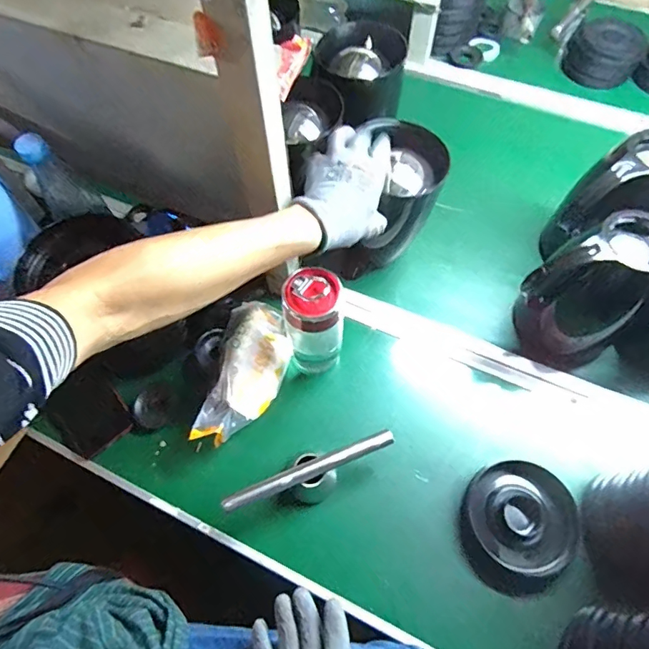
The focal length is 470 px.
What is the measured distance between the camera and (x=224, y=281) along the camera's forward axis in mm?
405

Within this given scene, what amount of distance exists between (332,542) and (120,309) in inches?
14.79

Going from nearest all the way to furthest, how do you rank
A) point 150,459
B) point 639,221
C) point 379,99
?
point 639,221
point 150,459
point 379,99

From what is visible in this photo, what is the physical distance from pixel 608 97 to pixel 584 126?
0.369 ft

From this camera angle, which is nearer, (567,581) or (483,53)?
(567,581)

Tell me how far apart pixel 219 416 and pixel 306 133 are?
0.402m

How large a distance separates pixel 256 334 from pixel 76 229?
0.244 metres

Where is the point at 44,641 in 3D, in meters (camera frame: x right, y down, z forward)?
(-0.268, 0.303, 0.443)

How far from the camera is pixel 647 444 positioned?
0.554 metres

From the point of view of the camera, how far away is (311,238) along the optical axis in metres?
0.447

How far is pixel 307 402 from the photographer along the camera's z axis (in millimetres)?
628

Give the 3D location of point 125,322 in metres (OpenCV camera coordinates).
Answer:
(-0.156, -0.001, 0.362)

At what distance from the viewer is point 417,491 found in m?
0.570

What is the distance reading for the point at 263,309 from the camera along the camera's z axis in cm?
63.2

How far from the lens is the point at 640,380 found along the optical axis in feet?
2.124

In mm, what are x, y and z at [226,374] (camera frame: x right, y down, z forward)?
(-122, 62, 576)

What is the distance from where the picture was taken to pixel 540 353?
665 millimetres

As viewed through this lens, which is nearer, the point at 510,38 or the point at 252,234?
the point at 252,234

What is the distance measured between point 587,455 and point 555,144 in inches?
25.54

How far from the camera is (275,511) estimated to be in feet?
1.817

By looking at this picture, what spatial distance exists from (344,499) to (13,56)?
0.705 m

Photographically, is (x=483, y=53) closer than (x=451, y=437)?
No

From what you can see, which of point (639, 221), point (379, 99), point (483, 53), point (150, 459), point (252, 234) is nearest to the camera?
point (252, 234)
